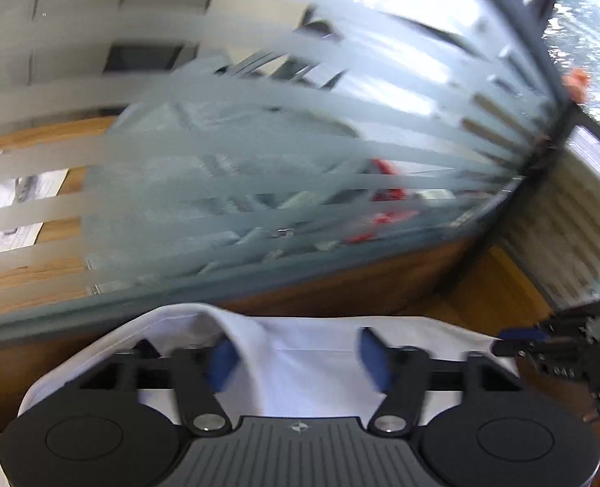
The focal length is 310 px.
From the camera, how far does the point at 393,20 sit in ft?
0.351

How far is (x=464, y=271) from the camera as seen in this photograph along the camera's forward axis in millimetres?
369

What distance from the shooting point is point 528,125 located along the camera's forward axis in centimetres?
21.5

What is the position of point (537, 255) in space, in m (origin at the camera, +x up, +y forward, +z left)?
(-0.011, 0.299, -0.296)

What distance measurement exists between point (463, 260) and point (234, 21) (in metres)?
0.379

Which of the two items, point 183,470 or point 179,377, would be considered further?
point 179,377

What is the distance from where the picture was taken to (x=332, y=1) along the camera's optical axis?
9.2 centimetres

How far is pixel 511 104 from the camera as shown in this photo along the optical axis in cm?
18.5

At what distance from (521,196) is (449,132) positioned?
7.98 inches

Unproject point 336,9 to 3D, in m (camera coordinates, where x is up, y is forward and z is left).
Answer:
(0.094, 0.096, -0.014)

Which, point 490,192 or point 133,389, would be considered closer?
point 133,389

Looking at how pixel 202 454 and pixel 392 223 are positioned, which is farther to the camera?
pixel 392 223

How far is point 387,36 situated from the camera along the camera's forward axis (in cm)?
11.3

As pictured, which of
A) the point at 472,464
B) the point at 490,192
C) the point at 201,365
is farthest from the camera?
the point at 490,192

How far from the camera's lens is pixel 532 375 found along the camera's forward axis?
0.291m

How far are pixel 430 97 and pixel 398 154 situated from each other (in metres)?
0.042

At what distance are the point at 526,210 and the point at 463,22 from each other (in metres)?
0.279

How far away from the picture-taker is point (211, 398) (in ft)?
0.223

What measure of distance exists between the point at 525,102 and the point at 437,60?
132 mm

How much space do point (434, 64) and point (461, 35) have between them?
0.028 metres

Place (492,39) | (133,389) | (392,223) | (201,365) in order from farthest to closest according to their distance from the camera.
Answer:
(392,223)
(492,39)
(201,365)
(133,389)

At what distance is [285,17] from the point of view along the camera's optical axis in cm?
9.2

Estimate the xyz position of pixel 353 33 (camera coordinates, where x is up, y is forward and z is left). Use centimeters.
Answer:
(8.9, 10.7, -2.2)
